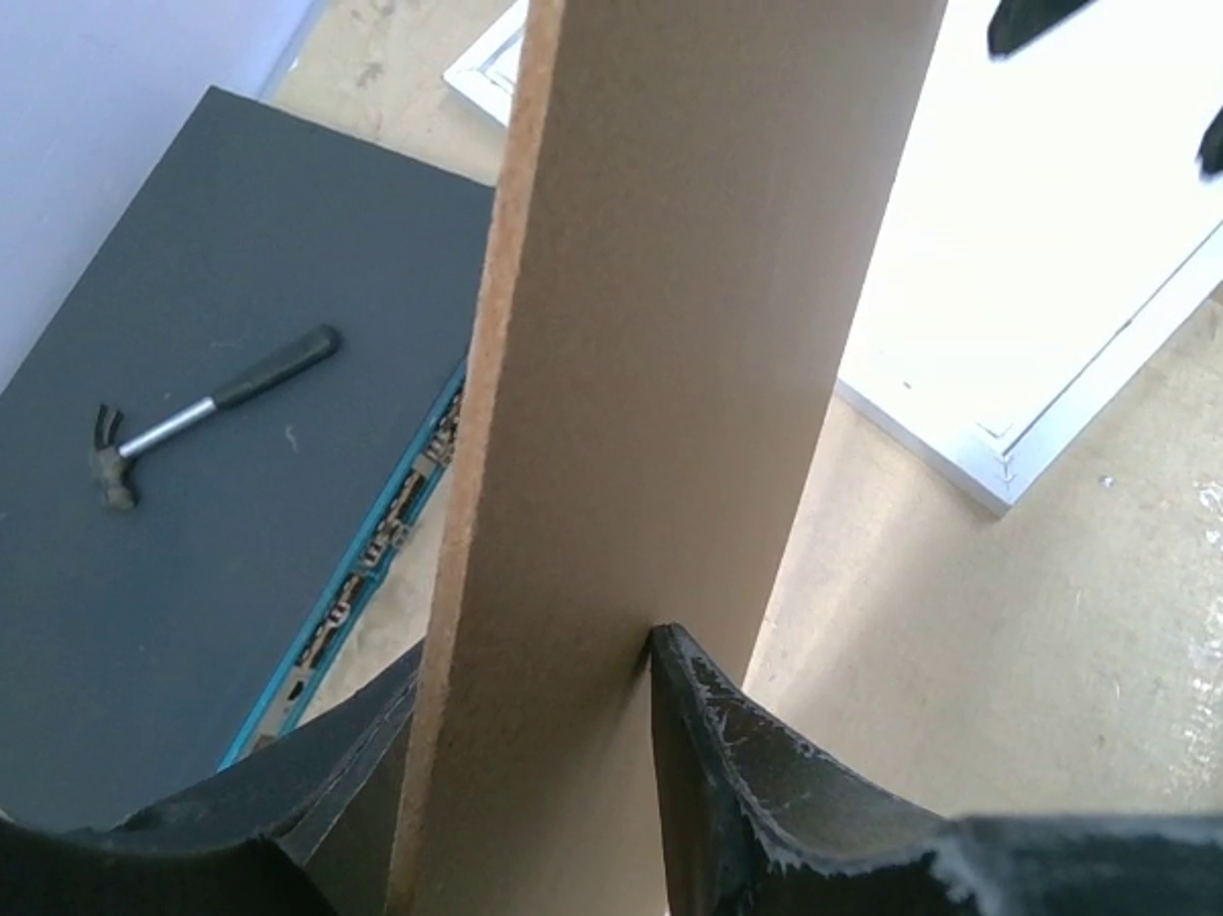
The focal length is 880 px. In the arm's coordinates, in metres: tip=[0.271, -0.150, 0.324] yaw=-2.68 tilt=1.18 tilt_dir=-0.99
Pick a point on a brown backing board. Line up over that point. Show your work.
Brown backing board: pixel (711, 121)
Spot straight below the gripper: (746, 742)
Offset right in the picture ≈ 0.036 m (measured parallel to the ground, though from here the point appears left of the landing spot)
Offset up in the picture ≈ 0.054 m
Picture right, in the arm's axes = (cos(yaw), sin(yaw)) = (cos(-2.68), sin(-2.68)) = (-0.895, -0.445)
Picture up, in the arm's axes = (-sin(yaw), cos(yaw)) = (0.445, -0.895)
Move = offset right × picture right + offset up × picture up = 0.036 × (-0.895, -0.445) + 0.054 × (0.445, -0.895) = (-0.008, -0.064) m
Target = tip + move = (0.271, -0.150) + (-0.008, -0.064) = (0.263, -0.214) m
Distance to move = √((-0.008)² + (-0.064)²) = 0.064 m
Lined up already (within 0.02 m)? 0.064 ≥ 0.02, so no
